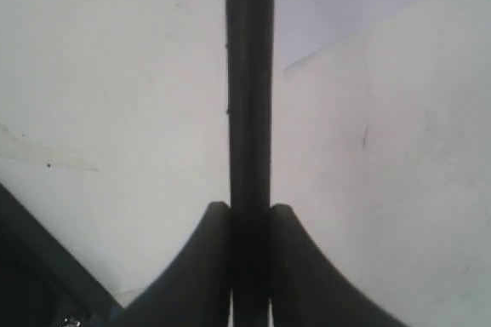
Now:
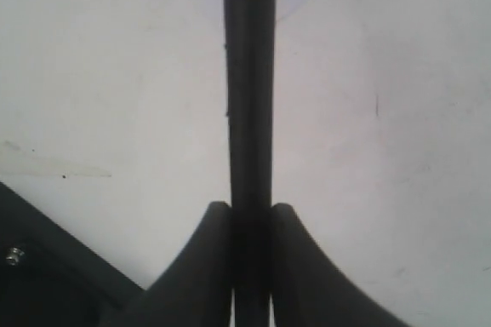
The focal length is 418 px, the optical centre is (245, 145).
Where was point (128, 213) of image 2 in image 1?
[107, 210]
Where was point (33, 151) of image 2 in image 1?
[23, 135]
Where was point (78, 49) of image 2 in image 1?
[92, 44]
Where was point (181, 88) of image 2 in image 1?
[184, 96]
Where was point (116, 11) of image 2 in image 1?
[136, 15]
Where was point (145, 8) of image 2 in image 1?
[164, 17]
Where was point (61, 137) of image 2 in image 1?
[55, 126]
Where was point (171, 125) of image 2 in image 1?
[167, 129]
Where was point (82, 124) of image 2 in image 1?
[79, 116]
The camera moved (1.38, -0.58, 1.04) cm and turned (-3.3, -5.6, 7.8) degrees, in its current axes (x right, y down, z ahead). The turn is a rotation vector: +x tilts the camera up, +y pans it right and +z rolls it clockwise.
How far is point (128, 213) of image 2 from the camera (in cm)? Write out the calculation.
Match in image 1: (107, 210)
Lens distortion: small
Corrected for the turn = (107, 210) rotated by (3.3, 5.6, -7.8) degrees = (160, 199)
Parallax in x = 160 − 128 = 32 px
Pixels from centre = 160 − 245 = -85 px
Depth = (focal length × move right − pixels from centre × move ahead) / parallax = (418 × 1.38 − (-85) × 1.04) / 32 = (576.84 − (-88.4)) / 32 = 665.24 / 32 = 20.8 cm
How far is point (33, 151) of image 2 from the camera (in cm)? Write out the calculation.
Match in image 1: (23, 135)
Lens distortion: small
Corrected for the turn = (23, 135) rotated by (3.3, 5.6, -7.8) degrees = (72, 138)
Parallax in x = 72 − 33 = 39 px
Pixels from centre = 72 − 245 = -173 px
Depth = (focal length × move right − pixels from centre × move ahead) / parallax = (418 × 1.38 − (-173) × 1.04) / 39 = (576.84 − (-179.92)) / 39 = 756.76 / 39 = 19.4 cm
